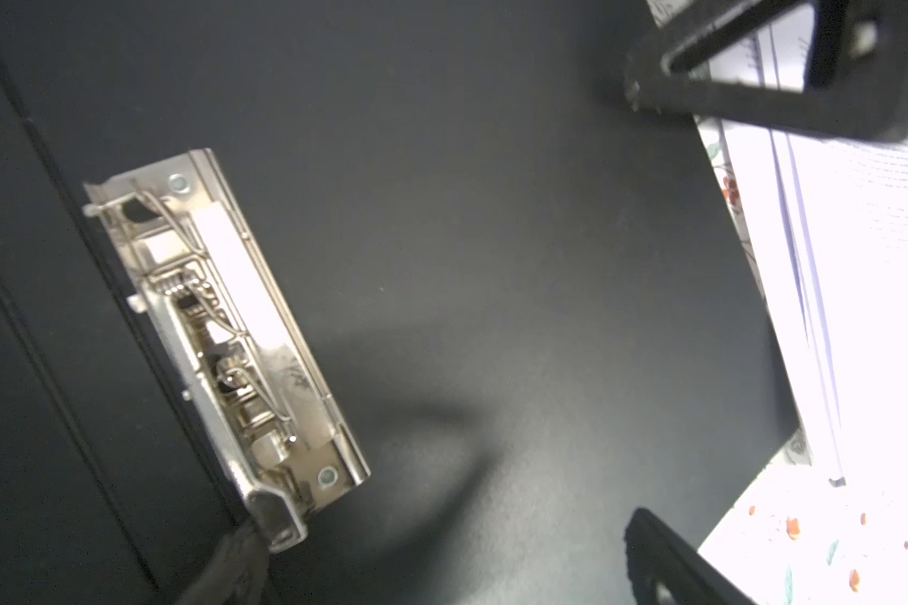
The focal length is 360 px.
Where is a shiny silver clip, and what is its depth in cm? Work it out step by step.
Location: (211, 300)
Endpoints: (140, 168), (311, 513)
Span in pixels = √((311 - 140)² + (513 - 168)²) = 385 px
Real span ≈ 9.6 cm
Depth = focal length × real span / span in pixels = 360 × 9.6 / 385 = 9.0 cm
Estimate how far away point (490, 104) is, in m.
0.140
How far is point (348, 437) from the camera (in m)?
0.107
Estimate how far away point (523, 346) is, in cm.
13.3
